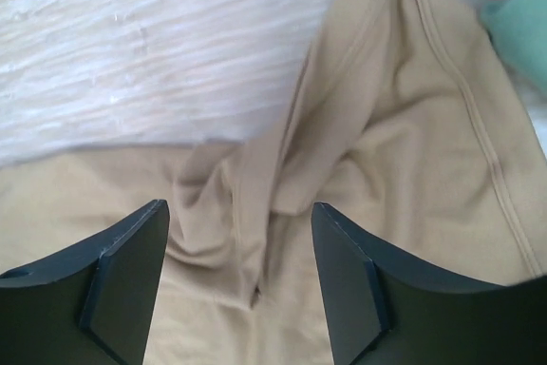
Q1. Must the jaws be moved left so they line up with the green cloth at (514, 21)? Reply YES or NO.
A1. NO

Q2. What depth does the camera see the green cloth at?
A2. approx. 14.5 cm

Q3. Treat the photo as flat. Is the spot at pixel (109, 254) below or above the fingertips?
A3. below

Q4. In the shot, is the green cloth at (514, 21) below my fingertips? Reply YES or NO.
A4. NO

